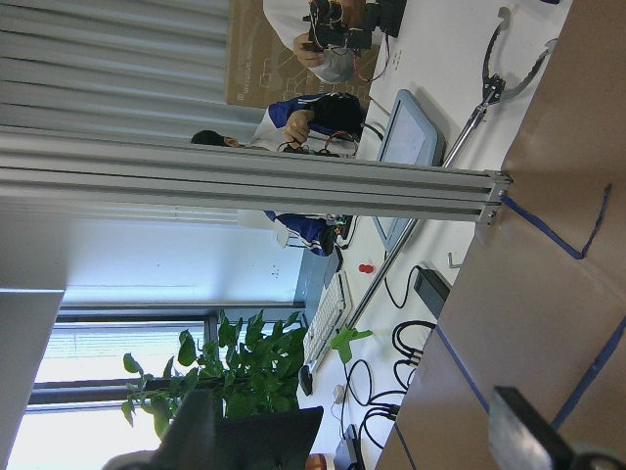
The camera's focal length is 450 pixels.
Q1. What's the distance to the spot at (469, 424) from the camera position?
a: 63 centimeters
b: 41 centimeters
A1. a

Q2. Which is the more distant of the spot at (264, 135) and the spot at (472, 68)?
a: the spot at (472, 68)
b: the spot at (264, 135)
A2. b

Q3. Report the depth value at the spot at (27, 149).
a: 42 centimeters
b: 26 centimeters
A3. a

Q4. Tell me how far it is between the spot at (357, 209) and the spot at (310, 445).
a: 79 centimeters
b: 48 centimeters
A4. a

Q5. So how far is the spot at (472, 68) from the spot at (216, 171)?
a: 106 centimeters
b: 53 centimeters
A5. b

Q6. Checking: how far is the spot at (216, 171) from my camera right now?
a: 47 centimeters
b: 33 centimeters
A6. a

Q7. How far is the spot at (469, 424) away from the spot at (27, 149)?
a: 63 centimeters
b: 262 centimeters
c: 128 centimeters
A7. a

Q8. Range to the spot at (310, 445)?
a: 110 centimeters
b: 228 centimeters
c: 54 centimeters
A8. a

